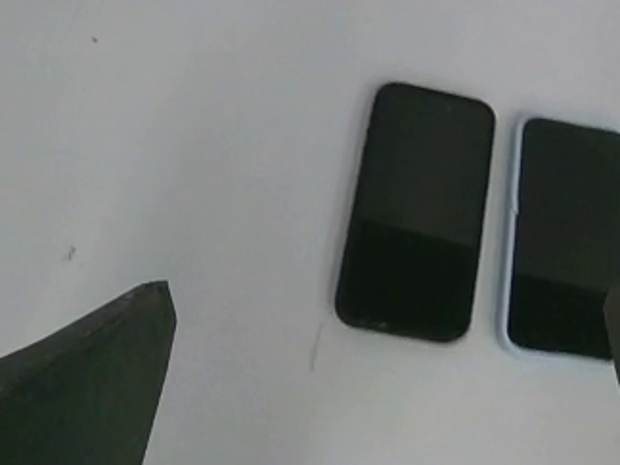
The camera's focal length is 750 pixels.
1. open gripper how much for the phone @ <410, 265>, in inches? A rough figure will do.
To grasp the phone @ <410, 265>, the gripper must open about 3 in.
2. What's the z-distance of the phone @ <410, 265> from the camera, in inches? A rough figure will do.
Looking through the camera, the phone @ <410, 265> is about 16 in away.
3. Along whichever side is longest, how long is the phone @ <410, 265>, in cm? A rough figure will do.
In real life, the phone @ <410, 265> is about 15 cm long.
